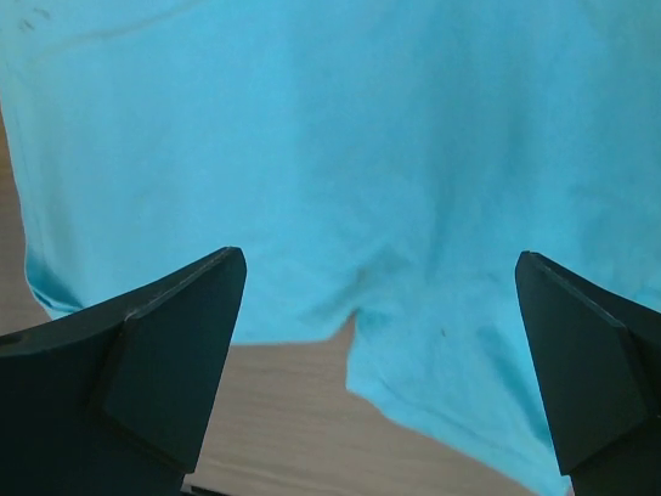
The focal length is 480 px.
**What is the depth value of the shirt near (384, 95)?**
0.326 metres

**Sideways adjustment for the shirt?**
right by 0.001 metres

